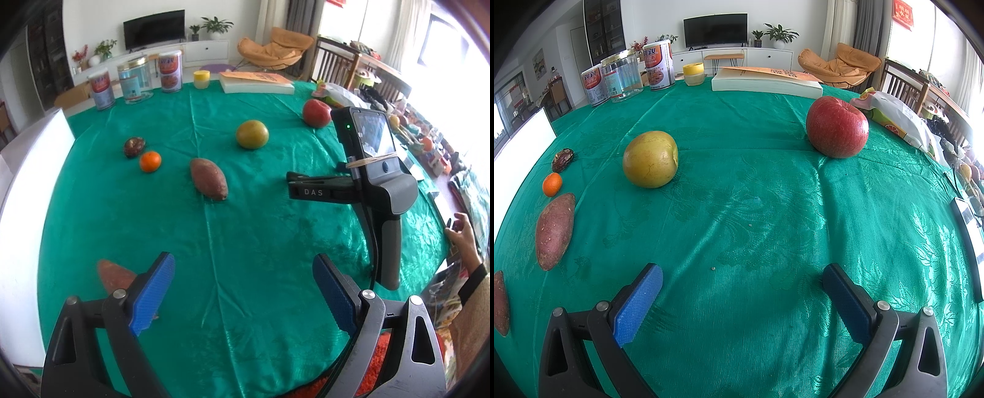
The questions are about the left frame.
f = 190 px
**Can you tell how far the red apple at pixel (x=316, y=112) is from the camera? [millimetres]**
I'd estimate 350 mm.

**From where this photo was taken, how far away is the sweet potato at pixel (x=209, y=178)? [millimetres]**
The sweet potato at pixel (x=209, y=178) sits about 226 mm away.

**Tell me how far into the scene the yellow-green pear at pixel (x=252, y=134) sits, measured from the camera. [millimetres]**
Close to 287 mm.

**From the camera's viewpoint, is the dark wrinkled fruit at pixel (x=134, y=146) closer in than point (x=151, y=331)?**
no

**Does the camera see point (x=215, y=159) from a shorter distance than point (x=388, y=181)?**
no

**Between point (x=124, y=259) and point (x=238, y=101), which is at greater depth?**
Point (x=238, y=101) is further.

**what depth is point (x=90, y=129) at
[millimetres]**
Around 338 mm.

